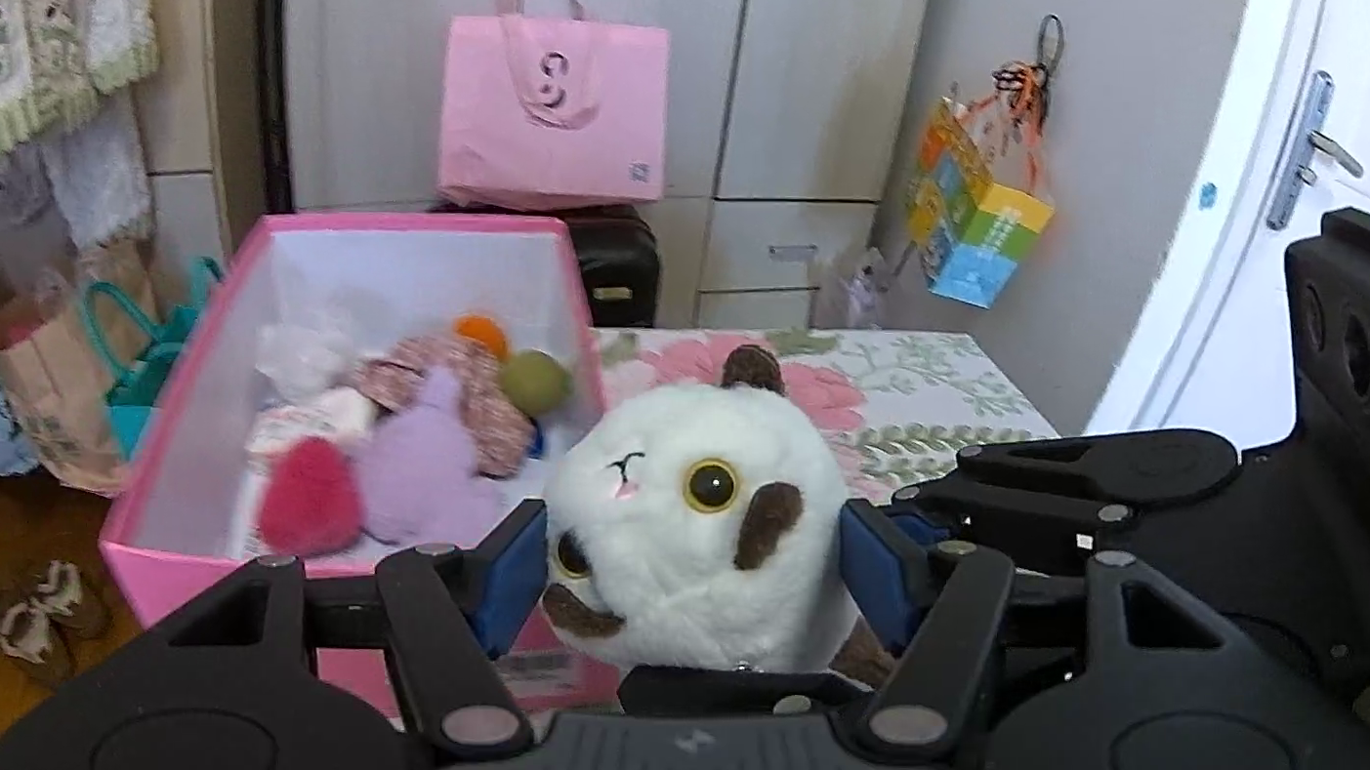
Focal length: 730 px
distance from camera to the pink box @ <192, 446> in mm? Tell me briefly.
Depth: 283 mm.

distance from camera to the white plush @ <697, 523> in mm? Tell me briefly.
Depth: 130 mm.

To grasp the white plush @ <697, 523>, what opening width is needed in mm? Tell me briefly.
Something like 58 mm.

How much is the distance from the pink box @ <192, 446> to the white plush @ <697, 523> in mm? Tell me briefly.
Just about 281 mm.

